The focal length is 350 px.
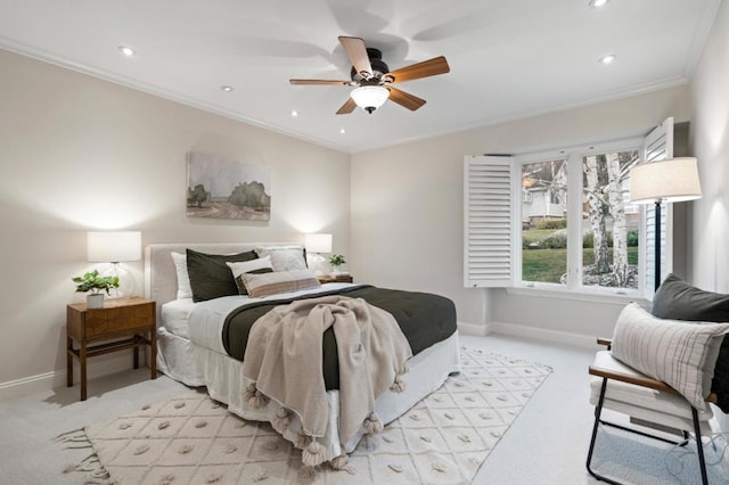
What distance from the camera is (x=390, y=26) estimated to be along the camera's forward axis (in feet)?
7.91

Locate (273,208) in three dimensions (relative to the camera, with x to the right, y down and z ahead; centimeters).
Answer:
(-121, -45, 463)

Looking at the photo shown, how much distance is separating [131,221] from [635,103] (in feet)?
16.6

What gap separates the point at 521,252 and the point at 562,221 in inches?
23.6

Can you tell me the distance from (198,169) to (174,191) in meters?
0.36

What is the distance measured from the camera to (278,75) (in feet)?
10.3

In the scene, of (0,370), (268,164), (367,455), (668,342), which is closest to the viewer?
(668,342)

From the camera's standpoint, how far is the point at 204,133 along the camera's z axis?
388 cm

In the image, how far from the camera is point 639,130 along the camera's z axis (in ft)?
11.5

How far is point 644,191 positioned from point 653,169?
155mm

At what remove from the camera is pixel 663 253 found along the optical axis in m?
3.11

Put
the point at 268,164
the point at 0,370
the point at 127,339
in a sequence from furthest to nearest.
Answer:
the point at 268,164 → the point at 127,339 → the point at 0,370

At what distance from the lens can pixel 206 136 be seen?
3902 mm

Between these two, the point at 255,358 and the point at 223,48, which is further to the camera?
the point at 223,48

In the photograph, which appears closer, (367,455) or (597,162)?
(367,455)

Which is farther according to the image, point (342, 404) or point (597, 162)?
point (597, 162)

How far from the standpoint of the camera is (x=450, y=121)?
170 inches

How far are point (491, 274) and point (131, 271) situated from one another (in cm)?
397

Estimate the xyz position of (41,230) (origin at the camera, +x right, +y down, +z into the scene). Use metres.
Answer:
(-2.63, -0.10, 2.82)

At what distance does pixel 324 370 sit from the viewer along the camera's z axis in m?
1.90

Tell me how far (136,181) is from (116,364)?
1.74 meters

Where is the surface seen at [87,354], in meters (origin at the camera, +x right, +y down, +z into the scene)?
(-2.21, 0.89, 2.76)

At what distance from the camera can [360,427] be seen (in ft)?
6.66
